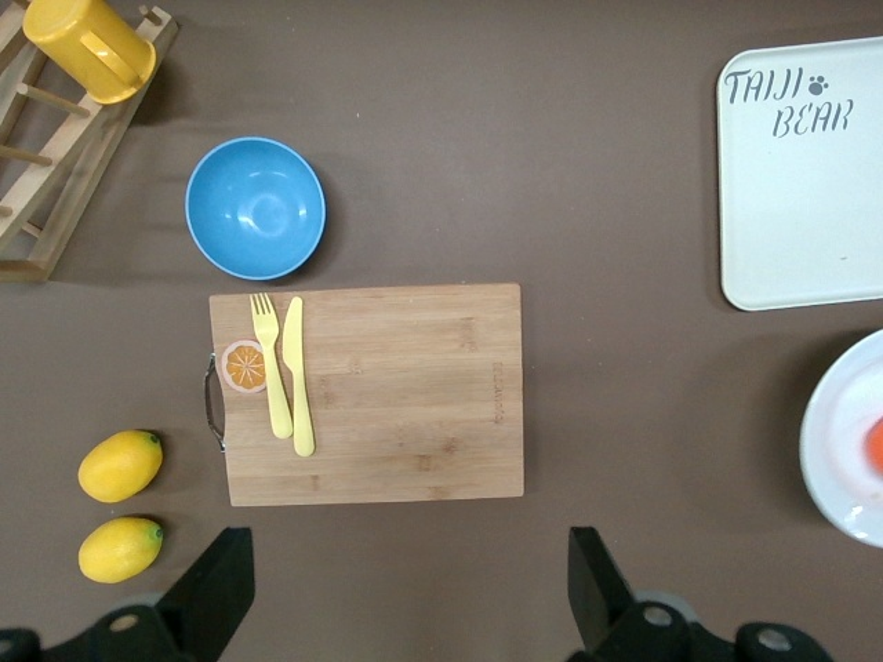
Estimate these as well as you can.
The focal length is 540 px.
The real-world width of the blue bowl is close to 13 centimetres.
